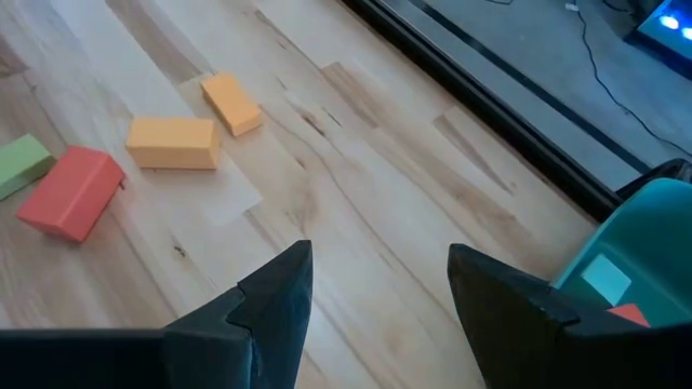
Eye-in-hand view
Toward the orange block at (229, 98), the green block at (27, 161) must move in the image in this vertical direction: up.
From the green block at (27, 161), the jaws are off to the right as seen in the photo.
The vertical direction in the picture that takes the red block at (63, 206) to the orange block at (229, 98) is up.
